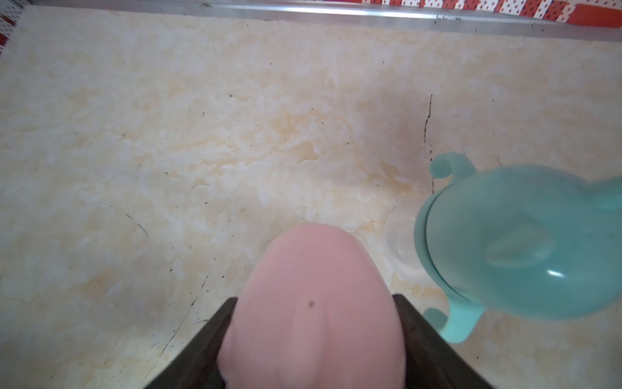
What is the distance between the camera and the point at (x=540, y=38)? Measure in cm. Tell me briefly.
=> The depth of the point at (x=540, y=38) is 30.0 cm.
How far off is the point at (x=509, y=68) from whoever took this picture? Measure in cm. Use a full sentence.
=> The distance between the camera and the point at (x=509, y=68) comes out to 29.3 cm.
Tell me how far into the scene the point at (x=342, y=108) sits, measured from the camera. Measure in cm. Use a full sentence.
=> The picture puts the point at (x=342, y=108) at a depth of 31.5 cm.
What distance separates the point at (x=438, y=369) from the camera? Measure in cm. Tell me briefly.
=> The depth of the point at (x=438, y=369) is 6.2 cm.
how about the point at (x=539, y=158), is it farther than 50 cm from the camera
Reply YES or NO.
=> NO.
Please report the distance between the lens and the point at (x=324, y=88). Measure in cm. Use a full sentence.
=> Relative to the camera, the point at (x=324, y=88) sits at a depth of 32.4 cm.
